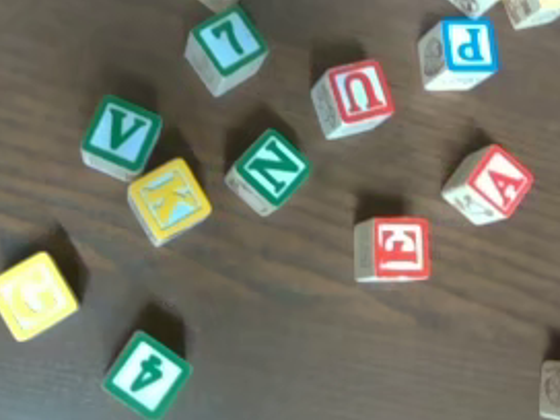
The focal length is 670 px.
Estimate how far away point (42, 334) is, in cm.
32.4
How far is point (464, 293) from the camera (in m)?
0.367
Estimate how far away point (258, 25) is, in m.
0.371
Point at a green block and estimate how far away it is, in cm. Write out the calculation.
Pixel: (149, 373)
Edges: (119, 359), (176, 396)
Size in the image = sqrt((176 - 119)^2 + (396 - 359)^2) = 68 px
True size: about 3.1 cm
Depth = focal length * true size / size in the image = 670 * 3.1 / 68 = 30.5 cm
